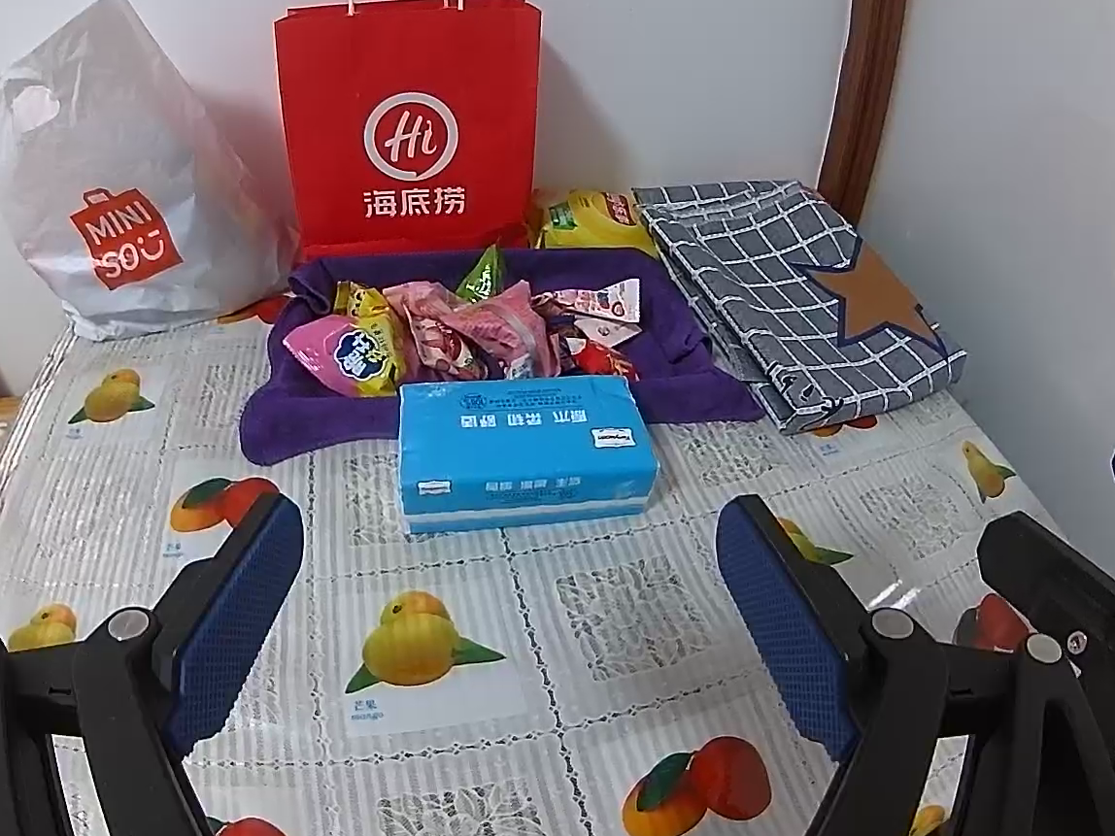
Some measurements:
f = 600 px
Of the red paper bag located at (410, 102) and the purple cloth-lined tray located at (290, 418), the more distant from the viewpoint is the red paper bag.
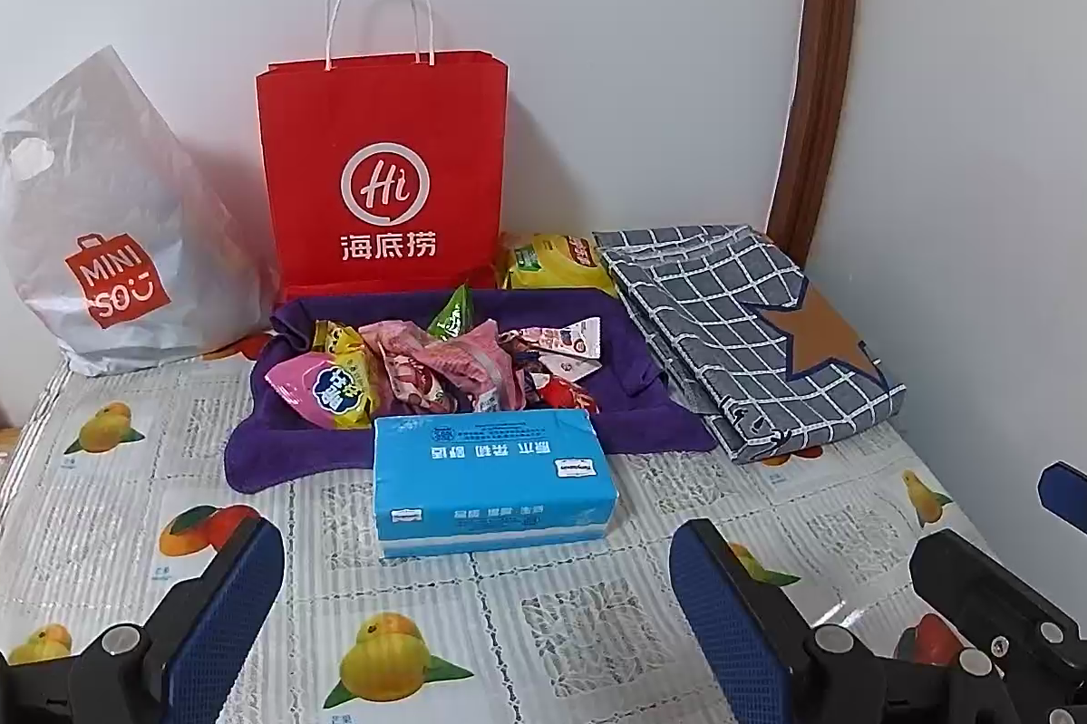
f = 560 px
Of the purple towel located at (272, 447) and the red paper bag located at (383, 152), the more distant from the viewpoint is the red paper bag.
